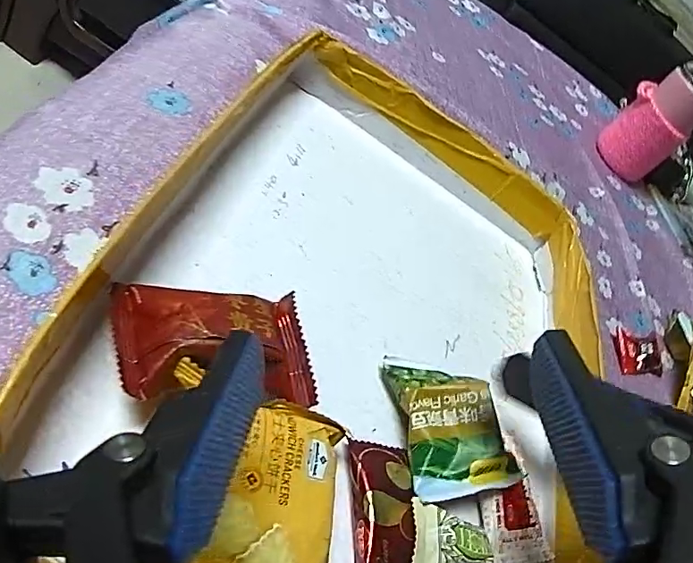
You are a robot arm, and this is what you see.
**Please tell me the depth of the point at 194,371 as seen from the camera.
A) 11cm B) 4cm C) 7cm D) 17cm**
D) 17cm

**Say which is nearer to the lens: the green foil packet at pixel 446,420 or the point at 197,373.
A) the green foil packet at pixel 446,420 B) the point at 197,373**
B) the point at 197,373

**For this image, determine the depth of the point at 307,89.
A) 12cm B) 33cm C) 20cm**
B) 33cm

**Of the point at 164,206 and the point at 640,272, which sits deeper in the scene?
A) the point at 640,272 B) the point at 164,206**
A) the point at 640,272

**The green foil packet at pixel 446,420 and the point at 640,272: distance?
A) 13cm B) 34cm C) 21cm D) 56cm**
B) 34cm

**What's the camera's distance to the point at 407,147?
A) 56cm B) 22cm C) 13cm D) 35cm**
D) 35cm

